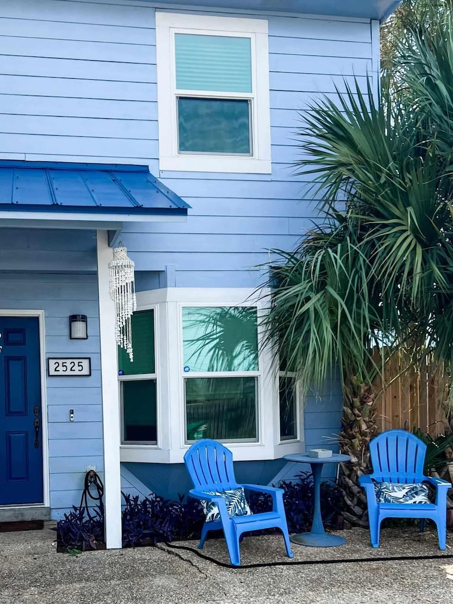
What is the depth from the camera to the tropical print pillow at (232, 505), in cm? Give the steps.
Edge pixels: (202, 508), (246, 500)
Real size parallel to the image plane ~ 34.2 cm
Size in the image = sqrt((246 - 202)**2 + (508 - 500)**2) = 45 px
Focal length ~ 680 px
Distance = focal length * real size / size in the image = 680 * 34.2 / 45 = 516.8 cm
